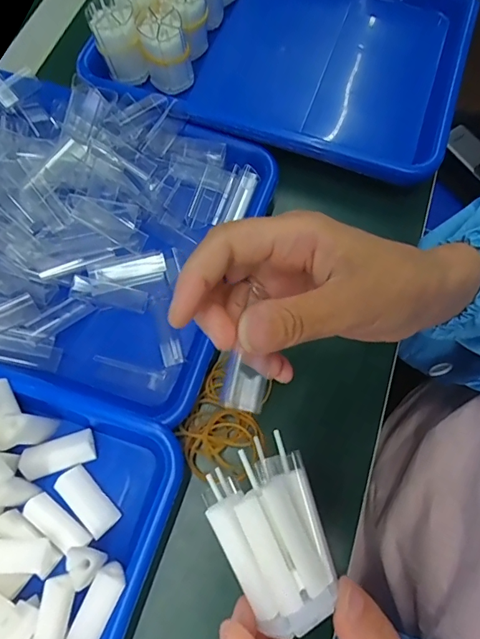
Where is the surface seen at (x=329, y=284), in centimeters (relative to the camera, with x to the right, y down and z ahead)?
(4.0, -1.6, 19.6)

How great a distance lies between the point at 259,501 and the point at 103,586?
140 millimetres

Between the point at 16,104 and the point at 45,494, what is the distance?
1.067 feet

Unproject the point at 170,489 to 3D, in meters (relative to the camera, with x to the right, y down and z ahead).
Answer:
(-0.044, 0.108, 0.293)

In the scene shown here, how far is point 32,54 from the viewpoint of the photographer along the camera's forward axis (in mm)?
590

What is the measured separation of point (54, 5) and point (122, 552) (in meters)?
0.629

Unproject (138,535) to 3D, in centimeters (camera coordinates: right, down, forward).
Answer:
(-6.4, 13.6, 29.3)

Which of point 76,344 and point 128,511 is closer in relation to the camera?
point 128,511

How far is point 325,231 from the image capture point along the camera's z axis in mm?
200

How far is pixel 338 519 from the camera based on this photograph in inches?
11.86

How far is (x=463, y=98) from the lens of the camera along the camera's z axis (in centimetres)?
101.3

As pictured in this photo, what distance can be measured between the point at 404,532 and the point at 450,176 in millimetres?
559

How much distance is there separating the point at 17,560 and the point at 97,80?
369mm

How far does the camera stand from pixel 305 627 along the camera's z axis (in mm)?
182

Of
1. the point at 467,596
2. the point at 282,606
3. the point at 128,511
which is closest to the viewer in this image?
the point at 282,606

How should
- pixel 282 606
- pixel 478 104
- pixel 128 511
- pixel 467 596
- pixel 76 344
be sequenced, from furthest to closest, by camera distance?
pixel 478 104 → pixel 76 344 → pixel 128 511 → pixel 467 596 → pixel 282 606

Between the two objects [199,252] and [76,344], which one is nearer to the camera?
[199,252]

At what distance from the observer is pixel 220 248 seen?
0.611 feet

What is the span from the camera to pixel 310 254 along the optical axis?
19.8 centimetres

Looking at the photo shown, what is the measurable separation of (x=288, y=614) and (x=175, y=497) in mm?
126

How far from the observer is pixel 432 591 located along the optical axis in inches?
12.02

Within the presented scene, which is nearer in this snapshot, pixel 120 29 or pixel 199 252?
pixel 199 252

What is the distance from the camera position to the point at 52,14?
0.565 meters
